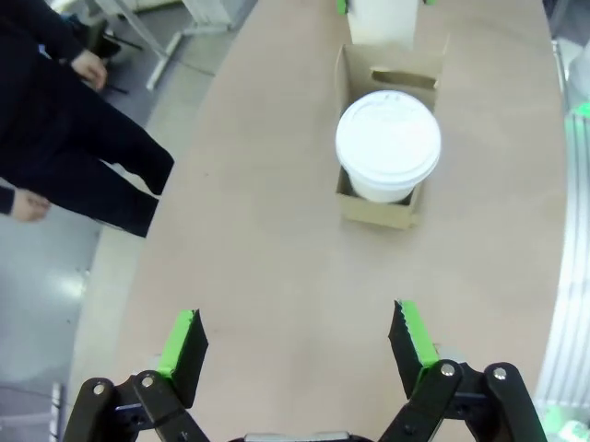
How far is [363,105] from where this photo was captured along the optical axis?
27.3cm

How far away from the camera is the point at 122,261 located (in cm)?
163.4

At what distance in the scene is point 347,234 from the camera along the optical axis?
43.1 cm

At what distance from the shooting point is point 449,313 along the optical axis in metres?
0.370

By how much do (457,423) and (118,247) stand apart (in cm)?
178.0

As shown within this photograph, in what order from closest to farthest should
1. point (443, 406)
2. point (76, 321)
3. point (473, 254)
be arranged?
1. point (443, 406)
2. point (473, 254)
3. point (76, 321)

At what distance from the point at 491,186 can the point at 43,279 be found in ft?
8.031

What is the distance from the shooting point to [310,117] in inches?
19.42

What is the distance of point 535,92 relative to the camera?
40.9 centimetres

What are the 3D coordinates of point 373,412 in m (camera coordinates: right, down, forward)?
(0.097, 0.230, 0.360)

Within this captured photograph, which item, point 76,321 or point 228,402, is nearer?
point 228,402

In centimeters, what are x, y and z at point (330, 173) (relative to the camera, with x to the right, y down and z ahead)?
(4.9, -7.3, 46.0)

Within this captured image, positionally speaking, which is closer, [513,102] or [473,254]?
[473,254]

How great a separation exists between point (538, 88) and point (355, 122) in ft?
1.294

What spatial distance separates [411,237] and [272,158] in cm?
23.0

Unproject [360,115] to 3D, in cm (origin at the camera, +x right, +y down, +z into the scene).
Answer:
(5.7, -9.5, 27.3)

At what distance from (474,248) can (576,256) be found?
0.957ft

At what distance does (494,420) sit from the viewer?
7.3cm

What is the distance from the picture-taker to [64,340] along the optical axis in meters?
1.629

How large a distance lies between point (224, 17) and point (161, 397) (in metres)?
2.261

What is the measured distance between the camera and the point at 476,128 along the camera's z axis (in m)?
0.422

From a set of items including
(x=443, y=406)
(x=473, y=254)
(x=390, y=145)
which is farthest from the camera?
(x=473, y=254)

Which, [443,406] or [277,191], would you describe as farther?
[277,191]
